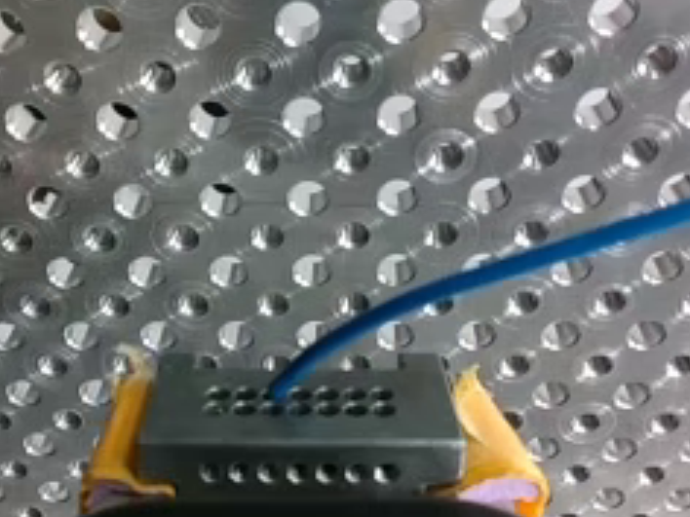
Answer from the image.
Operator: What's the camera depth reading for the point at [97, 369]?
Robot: 22.8 centimetres
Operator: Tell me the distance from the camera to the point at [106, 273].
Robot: 21.1 centimetres
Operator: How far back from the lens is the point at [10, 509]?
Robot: 26.1 centimetres
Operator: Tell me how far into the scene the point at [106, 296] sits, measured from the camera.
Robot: 21.5 centimetres
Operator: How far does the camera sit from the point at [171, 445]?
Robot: 11.0 centimetres
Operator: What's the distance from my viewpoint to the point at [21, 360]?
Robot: 22.7 centimetres
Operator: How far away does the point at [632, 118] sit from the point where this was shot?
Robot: 18.7 centimetres
